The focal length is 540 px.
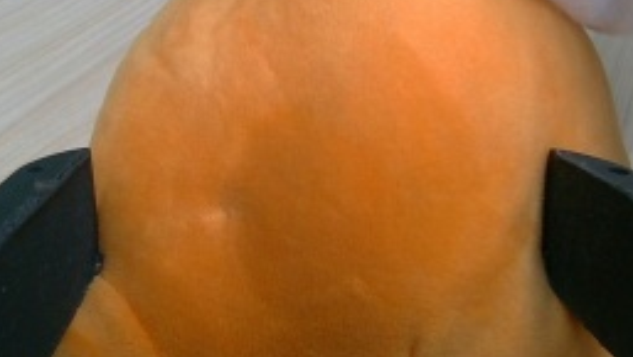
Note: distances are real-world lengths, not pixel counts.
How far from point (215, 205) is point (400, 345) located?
0.036 metres

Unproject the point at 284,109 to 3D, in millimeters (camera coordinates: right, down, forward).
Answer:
(-5, -11, 85)

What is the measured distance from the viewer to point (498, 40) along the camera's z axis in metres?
0.091

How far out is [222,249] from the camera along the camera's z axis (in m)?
0.086

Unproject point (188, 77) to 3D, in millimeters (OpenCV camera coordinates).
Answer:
(-22, -17, 89)

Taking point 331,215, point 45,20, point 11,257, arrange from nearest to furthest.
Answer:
point 11,257
point 331,215
point 45,20

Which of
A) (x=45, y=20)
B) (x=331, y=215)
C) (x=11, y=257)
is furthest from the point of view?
(x=45, y=20)

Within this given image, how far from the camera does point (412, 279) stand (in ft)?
0.275

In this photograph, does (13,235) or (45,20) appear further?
(45,20)

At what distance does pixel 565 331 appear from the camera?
3.71 inches

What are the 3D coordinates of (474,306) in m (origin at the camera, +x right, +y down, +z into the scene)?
(0.024, 0.020, 0.087)

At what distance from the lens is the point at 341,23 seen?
0.281ft

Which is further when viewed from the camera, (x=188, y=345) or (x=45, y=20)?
(x=45, y=20)

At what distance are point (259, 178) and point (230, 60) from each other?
2.1 centimetres

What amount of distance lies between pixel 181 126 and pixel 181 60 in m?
0.012

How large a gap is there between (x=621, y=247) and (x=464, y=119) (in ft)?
0.092

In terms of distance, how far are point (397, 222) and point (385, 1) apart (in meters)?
0.036

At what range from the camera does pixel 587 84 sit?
104 mm

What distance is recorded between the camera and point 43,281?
0.235ft

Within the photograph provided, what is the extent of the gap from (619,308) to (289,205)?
1.95 inches

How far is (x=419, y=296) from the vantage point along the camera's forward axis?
0.084 metres

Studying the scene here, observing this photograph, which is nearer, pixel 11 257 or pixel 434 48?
pixel 11 257

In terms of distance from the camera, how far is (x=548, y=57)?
0.318ft
